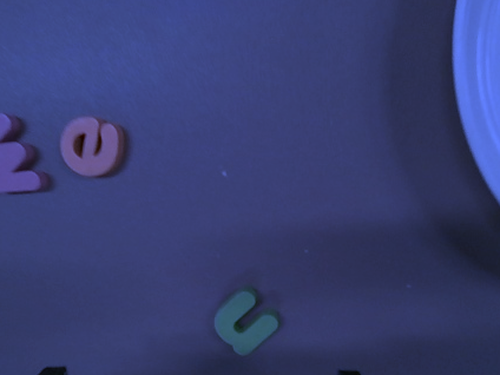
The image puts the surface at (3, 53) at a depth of 20.2 centimeters.
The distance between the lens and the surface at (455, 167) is 19.3 centimeters.
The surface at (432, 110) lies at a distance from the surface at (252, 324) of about 11.9 centimeters.
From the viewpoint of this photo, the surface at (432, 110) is 19.2 centimeters away.
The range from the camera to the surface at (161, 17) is 19.6 centimeters.
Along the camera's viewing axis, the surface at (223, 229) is 20.2 centimeters out.
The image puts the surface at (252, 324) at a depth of 20.0 centimeters.
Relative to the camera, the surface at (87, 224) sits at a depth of 20.5 centimeters.
